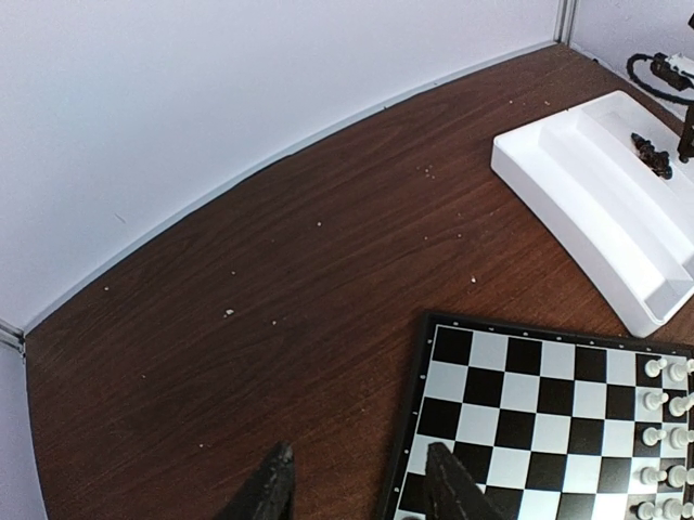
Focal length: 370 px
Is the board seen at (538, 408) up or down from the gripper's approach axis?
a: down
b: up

a: down

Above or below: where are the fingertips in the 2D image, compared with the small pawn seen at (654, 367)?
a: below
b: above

a: below

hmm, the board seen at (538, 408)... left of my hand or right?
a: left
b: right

b: right

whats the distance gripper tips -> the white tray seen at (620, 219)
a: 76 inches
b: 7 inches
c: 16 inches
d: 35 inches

c: 16 inches

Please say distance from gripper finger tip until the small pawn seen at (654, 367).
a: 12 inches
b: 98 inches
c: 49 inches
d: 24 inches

a: 12 inches

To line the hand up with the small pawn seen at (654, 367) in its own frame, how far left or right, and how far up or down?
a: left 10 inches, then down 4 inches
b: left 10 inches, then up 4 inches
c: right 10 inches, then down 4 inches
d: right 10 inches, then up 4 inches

c: right 10 inches, then down 4 inches

